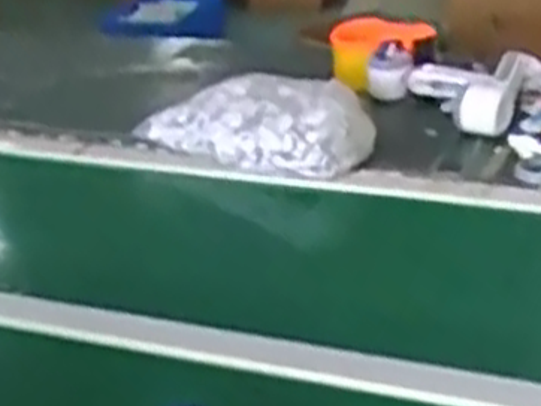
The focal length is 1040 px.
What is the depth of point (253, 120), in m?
1.189
